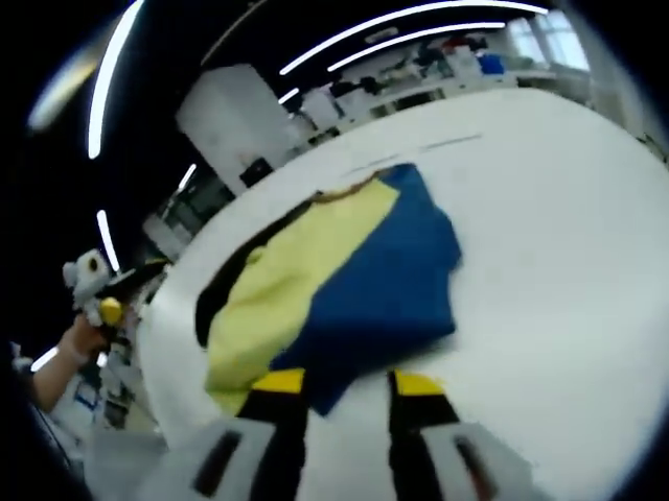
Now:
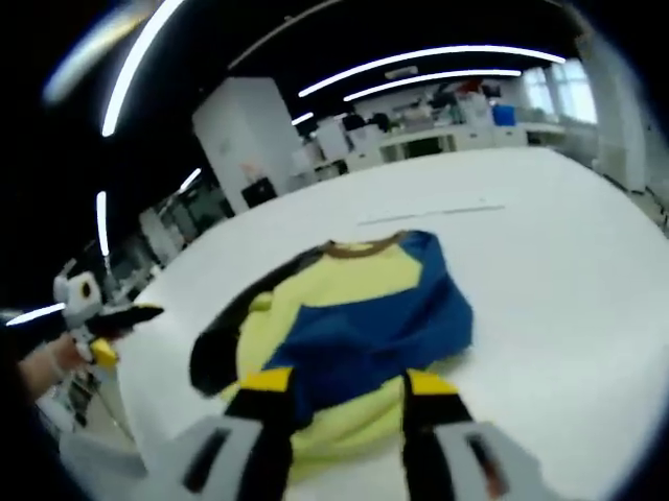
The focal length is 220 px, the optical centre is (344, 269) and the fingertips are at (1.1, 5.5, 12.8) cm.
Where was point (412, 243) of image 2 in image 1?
[391, 176]
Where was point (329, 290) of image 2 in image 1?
[314, 233]
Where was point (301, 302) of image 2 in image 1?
[289, 248]
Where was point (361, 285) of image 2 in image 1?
[343, 220]
